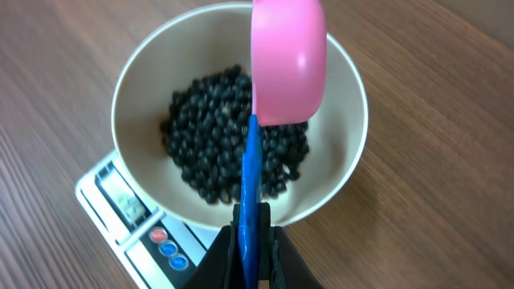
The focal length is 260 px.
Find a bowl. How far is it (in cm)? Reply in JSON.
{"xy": [198, 44], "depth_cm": 21.4}
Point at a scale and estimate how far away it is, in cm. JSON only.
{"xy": [159, 245], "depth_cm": 21.9}
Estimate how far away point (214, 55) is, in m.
0.227
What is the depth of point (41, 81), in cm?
29.5
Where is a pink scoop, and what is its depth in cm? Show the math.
Pixel: (287, 20)
Endpoints: (251, 63), (326, 63)
Size in the image = 326 - 251 = 75 px
True size ≈ 3.5 cm
Distance from the camera = focal length × true size / size in the image = 260 × 3.5 / 75 = 12.1 cm
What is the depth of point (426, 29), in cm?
32.2
